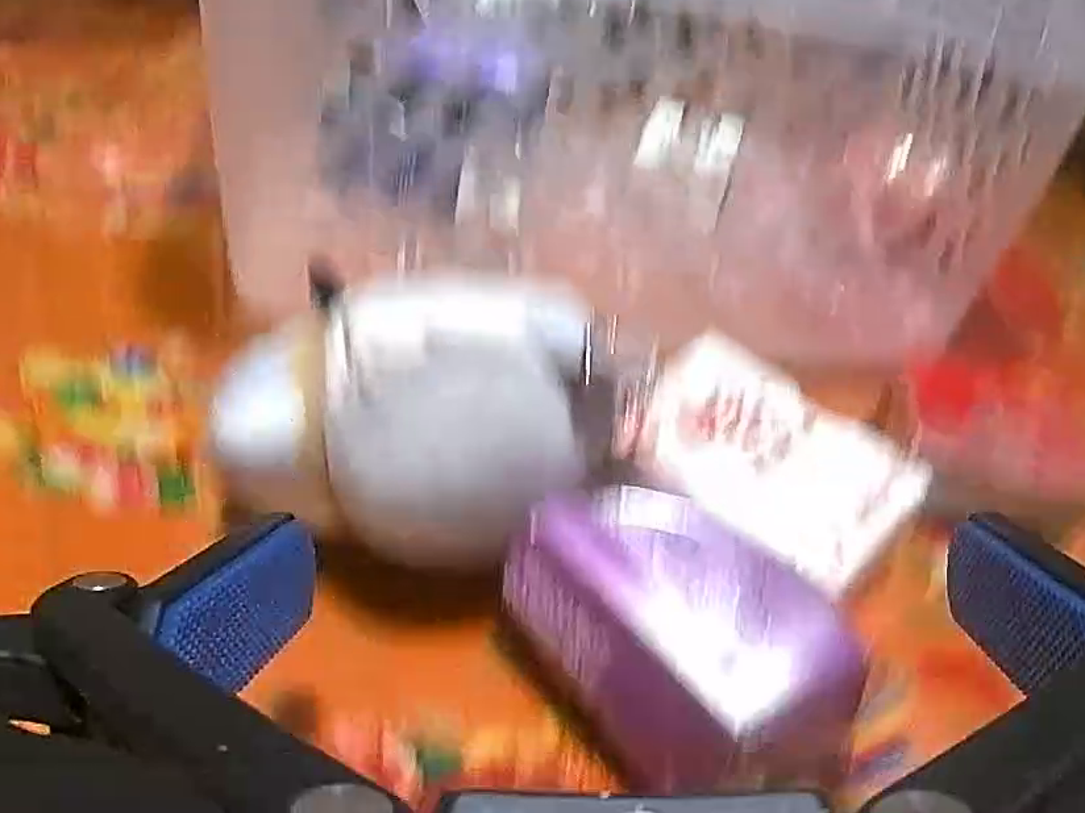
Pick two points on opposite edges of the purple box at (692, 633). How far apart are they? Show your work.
True size ≈ 4.7 cm
Edge pixels: (585, 711), (786, 567)
Apparent size = √((786 − 585)² + (711 − 567)²) = 247 px
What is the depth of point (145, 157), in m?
0.338
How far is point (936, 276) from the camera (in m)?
0.296
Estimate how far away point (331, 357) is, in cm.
17.8
